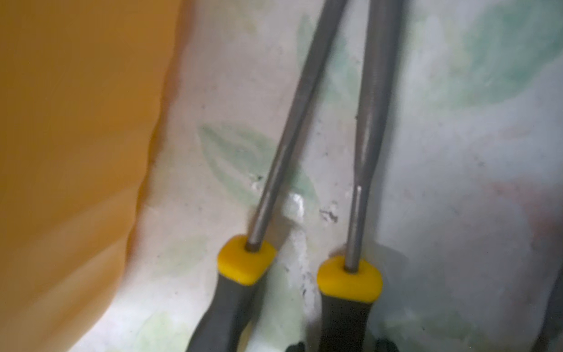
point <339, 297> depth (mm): 77
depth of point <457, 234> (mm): 73
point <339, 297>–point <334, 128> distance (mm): 40
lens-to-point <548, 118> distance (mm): 60
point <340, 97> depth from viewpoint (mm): 73
